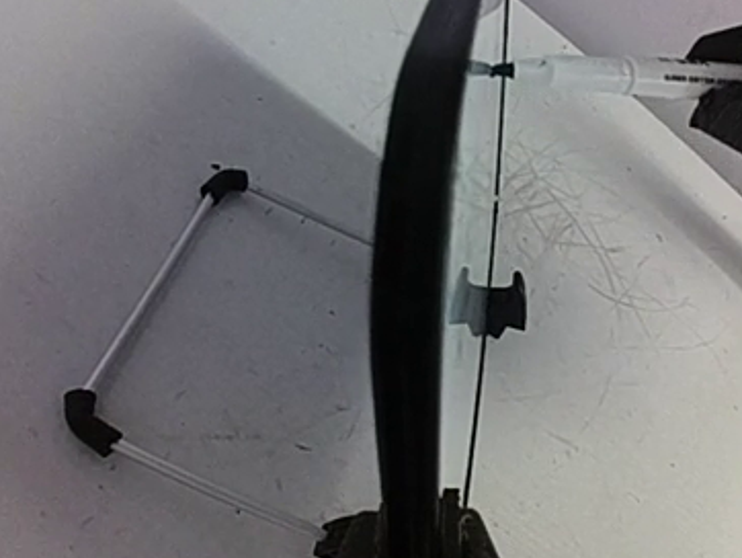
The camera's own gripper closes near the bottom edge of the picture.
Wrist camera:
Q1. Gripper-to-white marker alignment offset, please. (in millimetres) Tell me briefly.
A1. 46 millimetres right and 39 millimetres up.

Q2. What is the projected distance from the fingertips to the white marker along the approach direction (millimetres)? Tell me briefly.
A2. About 95 millimetres.

